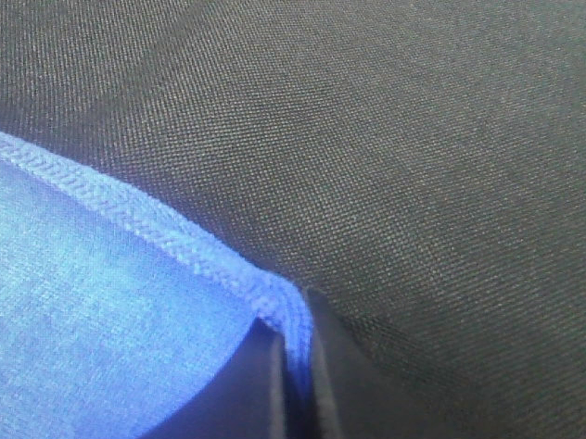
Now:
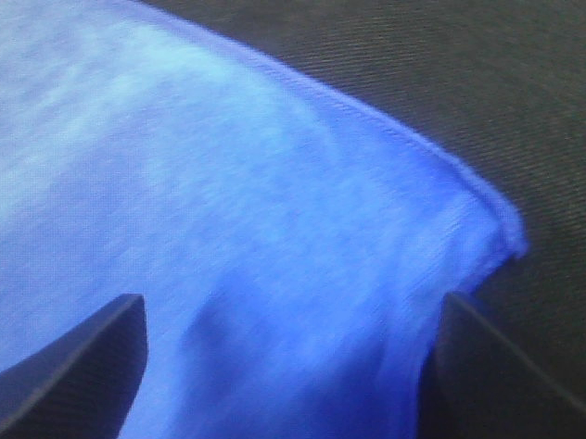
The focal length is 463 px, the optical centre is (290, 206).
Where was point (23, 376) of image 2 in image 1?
on the gripper
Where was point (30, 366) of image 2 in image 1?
on the gripper
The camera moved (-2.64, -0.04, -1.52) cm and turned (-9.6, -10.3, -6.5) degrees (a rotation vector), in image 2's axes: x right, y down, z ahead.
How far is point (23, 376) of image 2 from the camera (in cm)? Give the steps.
In image 1: it moves with the camera, so can't triangulate
Depth by eye ≈ 7.7 cm
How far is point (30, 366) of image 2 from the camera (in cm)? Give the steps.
In image 1: it moves with the camera, so can't triangulate
Depth by eye ≈ 8.1 cm
